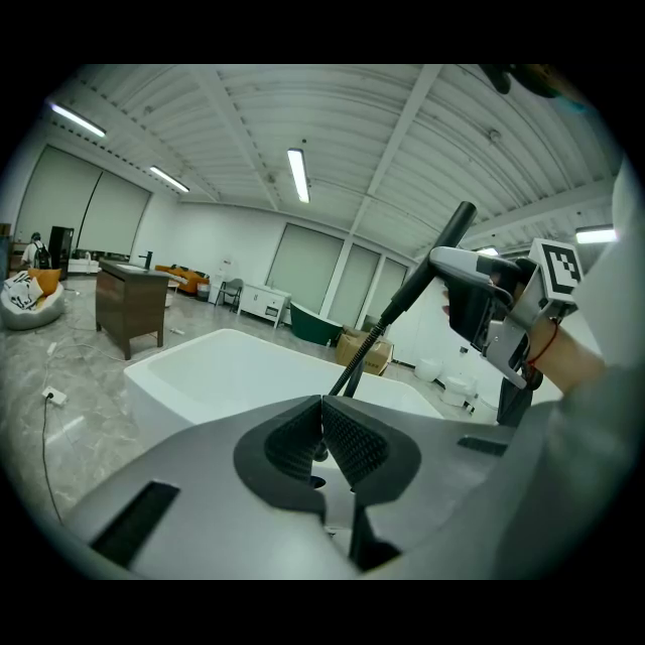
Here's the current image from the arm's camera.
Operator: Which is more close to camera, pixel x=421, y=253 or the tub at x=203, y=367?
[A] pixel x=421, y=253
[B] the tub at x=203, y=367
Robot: [B]
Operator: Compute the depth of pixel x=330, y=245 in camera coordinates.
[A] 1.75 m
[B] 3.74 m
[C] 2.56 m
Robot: [B]
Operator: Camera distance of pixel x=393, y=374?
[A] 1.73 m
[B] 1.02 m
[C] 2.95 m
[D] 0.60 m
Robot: [C]
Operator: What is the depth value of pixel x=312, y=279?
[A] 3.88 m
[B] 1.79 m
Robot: [A]
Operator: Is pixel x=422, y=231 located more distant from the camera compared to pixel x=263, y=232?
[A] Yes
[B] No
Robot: [B]
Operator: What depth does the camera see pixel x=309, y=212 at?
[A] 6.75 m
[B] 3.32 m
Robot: [B]
